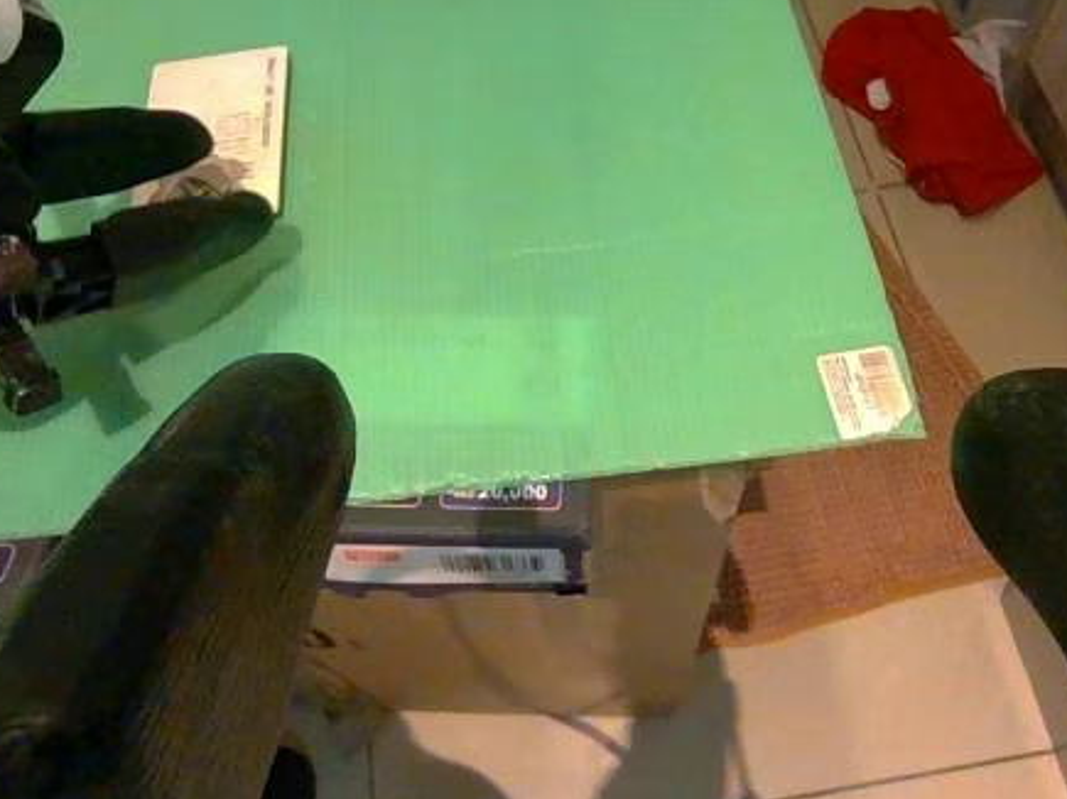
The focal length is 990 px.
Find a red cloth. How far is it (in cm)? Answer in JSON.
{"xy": [948, 131], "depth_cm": 98.3}
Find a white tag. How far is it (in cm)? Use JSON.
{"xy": [867, 390], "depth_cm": 29.7}
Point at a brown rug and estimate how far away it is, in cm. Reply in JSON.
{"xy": [849, 530], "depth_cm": 85.9}
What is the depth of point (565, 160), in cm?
34.1
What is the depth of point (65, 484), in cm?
28.1
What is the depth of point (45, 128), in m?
0.263
